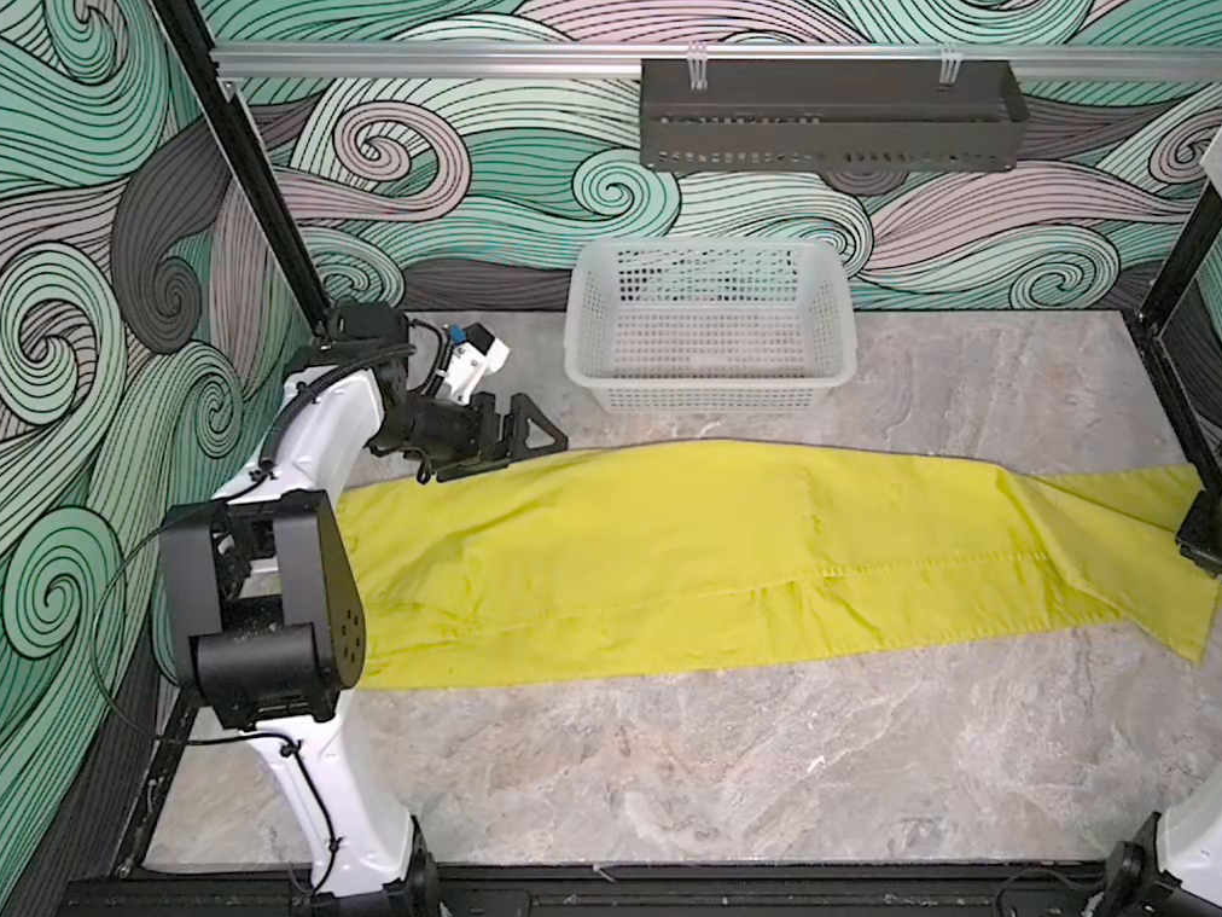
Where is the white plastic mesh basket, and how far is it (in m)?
(662, 328), 1.214 m
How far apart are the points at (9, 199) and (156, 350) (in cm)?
22.2
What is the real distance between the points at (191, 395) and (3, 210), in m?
0.301
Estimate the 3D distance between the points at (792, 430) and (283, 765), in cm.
70.3
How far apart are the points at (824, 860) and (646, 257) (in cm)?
74.8
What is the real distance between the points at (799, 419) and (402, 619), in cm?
52.1
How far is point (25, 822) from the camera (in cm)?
73.1
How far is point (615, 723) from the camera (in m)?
0.874
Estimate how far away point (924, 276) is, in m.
1.237
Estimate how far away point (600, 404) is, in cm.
109.3
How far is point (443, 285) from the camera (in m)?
1.248
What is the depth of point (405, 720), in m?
0.876
